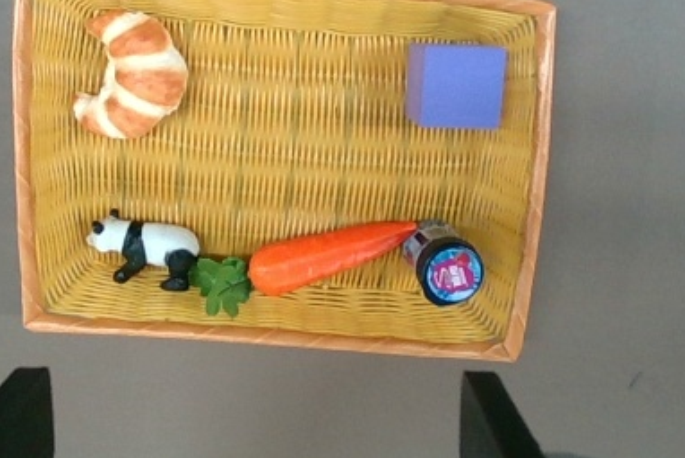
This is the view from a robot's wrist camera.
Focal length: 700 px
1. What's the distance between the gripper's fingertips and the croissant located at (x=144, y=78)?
38.6 centimetres
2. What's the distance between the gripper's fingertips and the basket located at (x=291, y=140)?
42.0 centimetres
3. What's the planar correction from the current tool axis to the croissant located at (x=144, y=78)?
left by 10.6 centimetres and up by 8.4 centimetres
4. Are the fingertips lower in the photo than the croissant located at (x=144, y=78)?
yes
